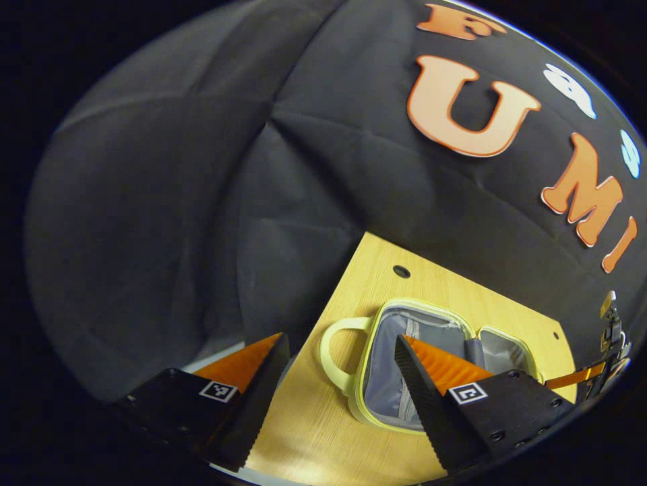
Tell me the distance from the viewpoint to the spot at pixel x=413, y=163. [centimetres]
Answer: 52 cm
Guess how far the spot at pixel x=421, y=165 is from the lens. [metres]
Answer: 0.51 m
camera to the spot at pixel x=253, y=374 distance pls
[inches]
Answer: 3 in
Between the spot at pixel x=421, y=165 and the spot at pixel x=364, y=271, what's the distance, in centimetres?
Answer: 36 cm
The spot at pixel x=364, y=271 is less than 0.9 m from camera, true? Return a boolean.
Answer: true
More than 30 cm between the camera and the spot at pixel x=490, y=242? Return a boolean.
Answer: true
